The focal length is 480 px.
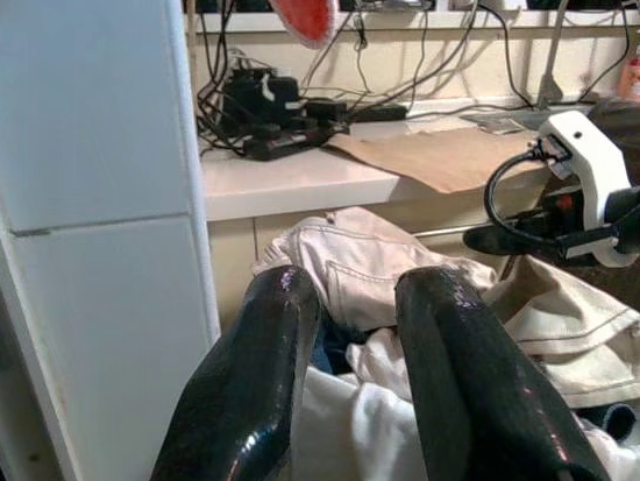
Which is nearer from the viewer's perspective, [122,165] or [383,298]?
[122,165]

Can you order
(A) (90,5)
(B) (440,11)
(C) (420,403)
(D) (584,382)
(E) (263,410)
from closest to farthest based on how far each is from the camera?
(E) (263,410) → (C) (420,403) → (A) (90,5) → (D) (584,382) → (B) (440,11)

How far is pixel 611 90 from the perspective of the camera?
120.6cm

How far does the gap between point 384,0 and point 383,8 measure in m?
0.016

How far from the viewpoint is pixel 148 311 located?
35.1cm

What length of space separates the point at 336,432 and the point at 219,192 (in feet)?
1.128

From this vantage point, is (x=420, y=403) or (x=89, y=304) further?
(x=89, y=304)

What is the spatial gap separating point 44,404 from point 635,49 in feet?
4.613

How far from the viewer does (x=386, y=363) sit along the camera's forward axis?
37.1 centimetres

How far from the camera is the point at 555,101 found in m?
1.137

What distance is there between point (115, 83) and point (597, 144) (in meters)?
0.334

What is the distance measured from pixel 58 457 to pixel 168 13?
13.43 inches

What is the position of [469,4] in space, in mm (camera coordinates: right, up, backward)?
(324, 511, -1024)

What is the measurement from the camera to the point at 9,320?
31.8 cm

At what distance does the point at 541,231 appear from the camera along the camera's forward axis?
1.231 ft

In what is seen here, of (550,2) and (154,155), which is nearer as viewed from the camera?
(154,155)

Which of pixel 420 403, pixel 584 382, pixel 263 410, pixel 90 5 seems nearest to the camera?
pixel 263 410

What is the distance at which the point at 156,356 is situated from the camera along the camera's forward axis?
36.8cm

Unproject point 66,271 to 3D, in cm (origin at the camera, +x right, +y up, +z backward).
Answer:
(-17.4, -2.2, -32.1)

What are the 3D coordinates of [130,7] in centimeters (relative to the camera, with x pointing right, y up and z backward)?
(-11.2, 13.8, -27.7)

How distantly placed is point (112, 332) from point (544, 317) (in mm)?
337

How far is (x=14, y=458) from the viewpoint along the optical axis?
1.175ft

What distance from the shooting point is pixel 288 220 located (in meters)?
0.612
